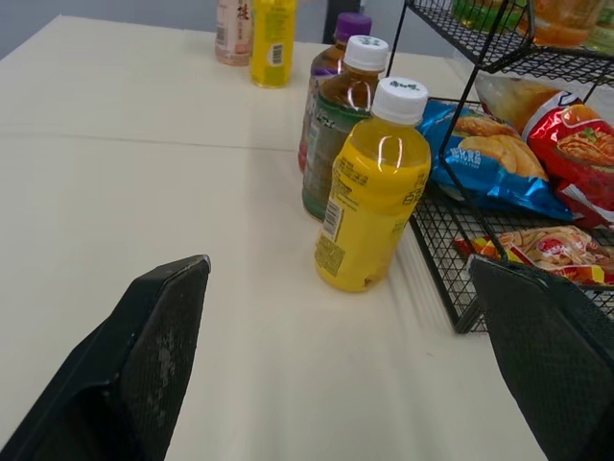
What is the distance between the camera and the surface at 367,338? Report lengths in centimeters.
About 26.6 cm from the camera.
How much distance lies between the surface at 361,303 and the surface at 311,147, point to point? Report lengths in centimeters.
Straight line: 13.8 cm.
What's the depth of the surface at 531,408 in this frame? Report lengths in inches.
Approximately 3.0 in.
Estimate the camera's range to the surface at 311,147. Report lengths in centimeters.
Depth: 32.6 cm.
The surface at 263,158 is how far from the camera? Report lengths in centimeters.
It's roughly 41.7 cm from the lens.
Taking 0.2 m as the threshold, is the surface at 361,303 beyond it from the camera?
Yep.
